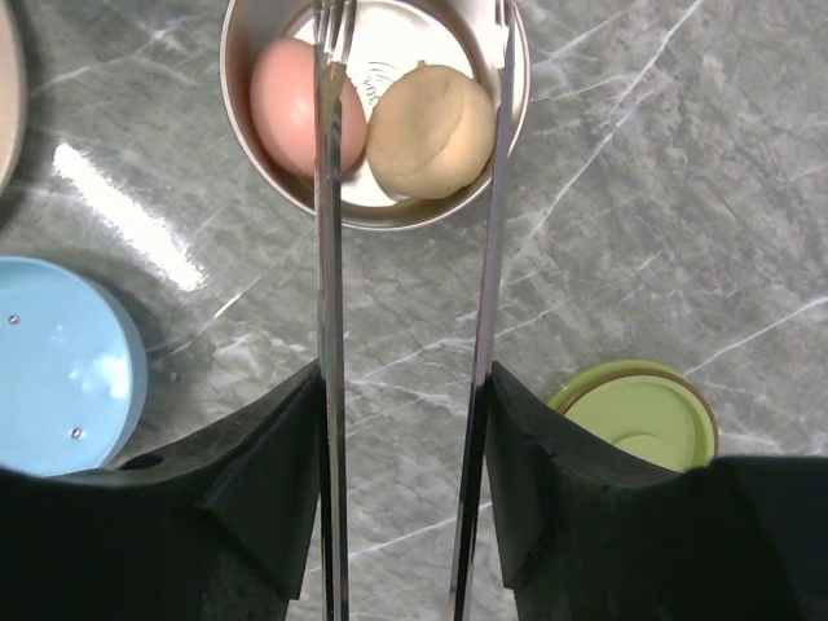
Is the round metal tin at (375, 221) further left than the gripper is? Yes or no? yes
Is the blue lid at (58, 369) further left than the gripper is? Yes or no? yes
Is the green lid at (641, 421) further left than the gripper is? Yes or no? no
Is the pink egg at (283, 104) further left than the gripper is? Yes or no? yes
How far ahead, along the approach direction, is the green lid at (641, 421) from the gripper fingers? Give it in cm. Approx. 6 cm.
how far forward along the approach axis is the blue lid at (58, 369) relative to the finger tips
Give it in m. Roughly 0.05 m.
